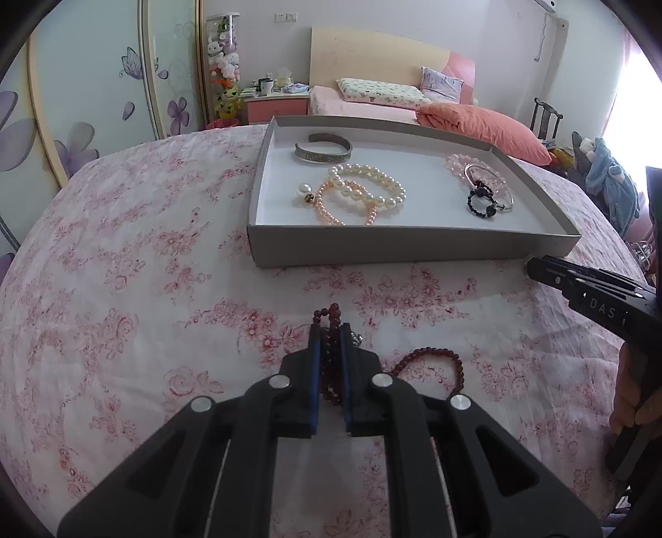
Q: What depth would a depth sensor at the camera report for pixel [224, 253]? In centimeters, please. A rough figure will do.
A: 16 centimeters
Q: At which pixel can you see the tray, and how far away, in centimeters?
A: [414, 246], 16 centimeters
